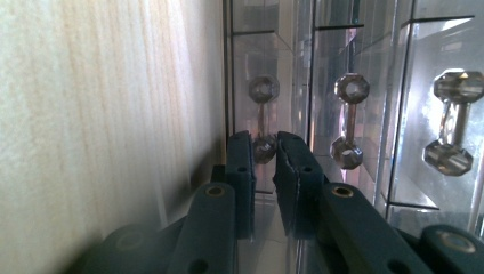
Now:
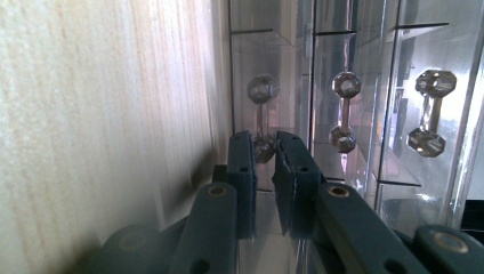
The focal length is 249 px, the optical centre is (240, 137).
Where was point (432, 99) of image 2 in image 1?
[455, 106]
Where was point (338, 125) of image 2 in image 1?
[341, 135]
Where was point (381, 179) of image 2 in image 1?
[392, 201]
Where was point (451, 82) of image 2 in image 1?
[481, 86]
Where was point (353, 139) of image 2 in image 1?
[359, 153]
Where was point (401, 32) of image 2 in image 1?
[416, 26]
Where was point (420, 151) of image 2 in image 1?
[441, 168]
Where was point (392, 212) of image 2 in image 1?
hidden
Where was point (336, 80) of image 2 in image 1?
[339, 82]
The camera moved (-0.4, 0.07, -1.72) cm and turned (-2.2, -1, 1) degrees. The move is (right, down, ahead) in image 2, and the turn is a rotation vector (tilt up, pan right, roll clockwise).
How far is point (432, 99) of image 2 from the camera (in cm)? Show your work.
Same point in image 1: (455, 106)
Lens distortion: small
Corrected for the turn = (455, 106) rotated by (2.2, 1, -1) degrees = (463, 92)
Disparity in x = 463 − 432 = 31 px
Pixels from centre = 463 − 240 = 223 px
Depth = (focal length × move right − pixels from centre × move ahead) ÷ disparity = (249 × (-0.4) − 223 × (-1.72)) ÷ 31 = (-99.6 − (-383.56)) ÷ 31 = 283.96 ÷ 31 = 9.2 cm
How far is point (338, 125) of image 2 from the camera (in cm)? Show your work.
Same point in image 1: (341, 135)
Lens distortion: small
Corrected for the turn = (341, 135) rotated by (2.2, 1, -1) degrees = (346, 124)
Disparity in x = 346 − 338 = 8 px, too small to triangulate
Depth ≈ 11.4 cm
